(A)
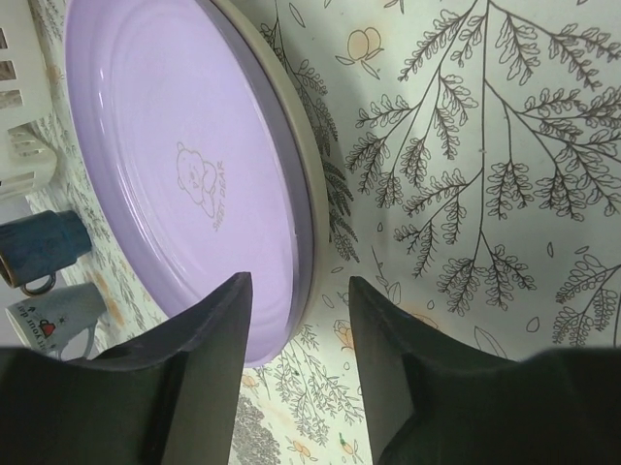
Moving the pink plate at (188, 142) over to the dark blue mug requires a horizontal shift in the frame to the left.
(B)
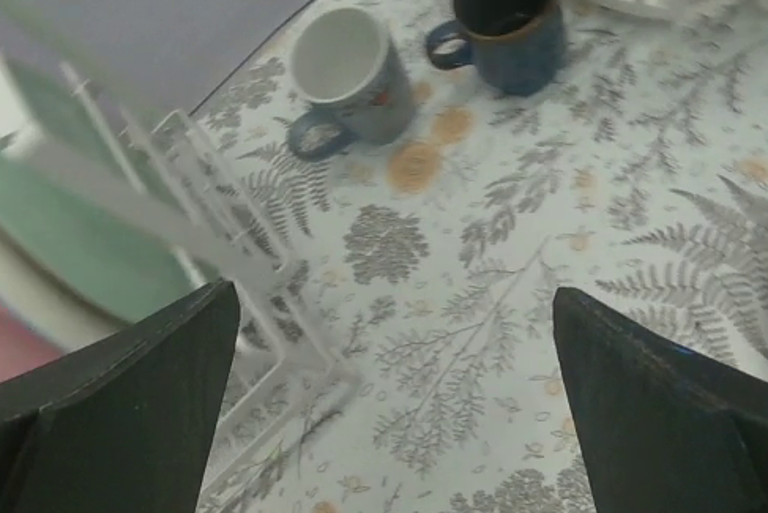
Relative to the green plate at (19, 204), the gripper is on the right.
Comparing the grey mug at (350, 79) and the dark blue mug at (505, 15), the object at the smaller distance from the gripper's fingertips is the grey mug.
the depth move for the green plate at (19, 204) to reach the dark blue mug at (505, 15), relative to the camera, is farther
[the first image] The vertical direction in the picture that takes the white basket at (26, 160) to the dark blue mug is down.
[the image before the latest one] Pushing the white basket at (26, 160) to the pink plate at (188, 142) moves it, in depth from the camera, closer
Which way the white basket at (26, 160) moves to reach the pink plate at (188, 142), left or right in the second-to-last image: right.
